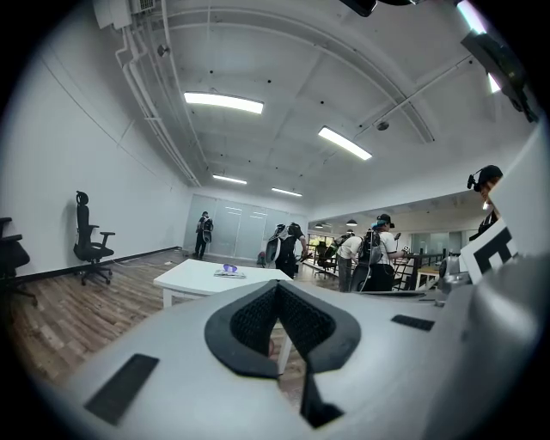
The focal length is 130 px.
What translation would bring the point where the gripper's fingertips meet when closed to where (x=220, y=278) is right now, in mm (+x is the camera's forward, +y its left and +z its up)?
(648, 362, -336)

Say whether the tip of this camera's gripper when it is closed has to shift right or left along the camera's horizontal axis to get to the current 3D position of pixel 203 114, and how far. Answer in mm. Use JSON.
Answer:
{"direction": "left", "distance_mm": 1798}

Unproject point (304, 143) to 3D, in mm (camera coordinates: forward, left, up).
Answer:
(3223, -803, 2052)

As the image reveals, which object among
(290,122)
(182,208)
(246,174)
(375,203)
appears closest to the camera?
(290,122)

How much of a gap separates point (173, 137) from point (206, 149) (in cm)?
146.4

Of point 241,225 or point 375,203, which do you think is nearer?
point 375,203

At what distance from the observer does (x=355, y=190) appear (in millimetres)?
3726

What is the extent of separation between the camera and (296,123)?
2576mm

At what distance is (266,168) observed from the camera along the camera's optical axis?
4.67 m

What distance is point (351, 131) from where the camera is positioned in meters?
2.41

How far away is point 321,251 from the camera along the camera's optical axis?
3992mm

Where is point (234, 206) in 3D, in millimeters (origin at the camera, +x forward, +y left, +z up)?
(5232, 1706, 500)

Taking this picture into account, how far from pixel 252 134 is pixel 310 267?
5.15 m

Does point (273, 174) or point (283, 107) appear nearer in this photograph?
point (283, 107)

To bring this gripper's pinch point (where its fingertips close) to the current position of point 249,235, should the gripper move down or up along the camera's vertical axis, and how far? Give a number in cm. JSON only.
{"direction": "down", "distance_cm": 65.2}

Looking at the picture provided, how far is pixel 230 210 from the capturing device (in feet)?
16.96

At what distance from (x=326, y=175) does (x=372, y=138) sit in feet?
7.59

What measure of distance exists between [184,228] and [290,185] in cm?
482.5

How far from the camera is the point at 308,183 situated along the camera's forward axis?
5082 mm

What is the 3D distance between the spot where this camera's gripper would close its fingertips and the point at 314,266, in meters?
5.64

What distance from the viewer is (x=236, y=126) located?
9.537 feet

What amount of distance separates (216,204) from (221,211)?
1.199 ft

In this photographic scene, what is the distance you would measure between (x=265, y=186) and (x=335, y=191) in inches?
116.53

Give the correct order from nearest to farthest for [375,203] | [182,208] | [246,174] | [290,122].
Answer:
1. [290,122]
2. [375,203]
3. [182,208]
4. [246,174]

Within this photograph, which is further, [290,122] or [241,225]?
[241,225]

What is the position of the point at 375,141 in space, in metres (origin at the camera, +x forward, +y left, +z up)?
(2.397, -2.408, 1.871)

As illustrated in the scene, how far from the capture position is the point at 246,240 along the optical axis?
5.15 meters
